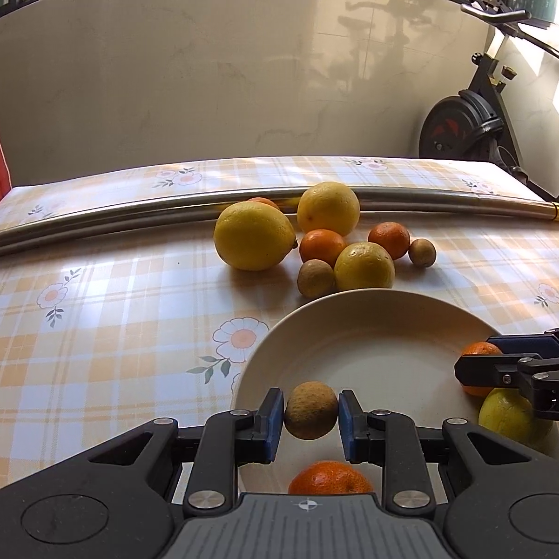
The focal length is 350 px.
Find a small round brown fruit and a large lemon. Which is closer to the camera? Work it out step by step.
Small round brown fruit: pixel (422, 252), depth ≈ 29.5 cm
Large lemon: pixel (254, 236), depth ≈ 25.3 cm
Compare the depths: 25.3 < 29.5
Closer: large lemon
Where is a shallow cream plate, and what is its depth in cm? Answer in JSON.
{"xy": [386, 345], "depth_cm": 23.7}
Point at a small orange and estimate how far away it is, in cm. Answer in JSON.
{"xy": [326, 477], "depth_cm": 13.7}
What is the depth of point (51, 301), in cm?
23.7
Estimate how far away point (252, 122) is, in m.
1.274
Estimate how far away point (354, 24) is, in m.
1.037
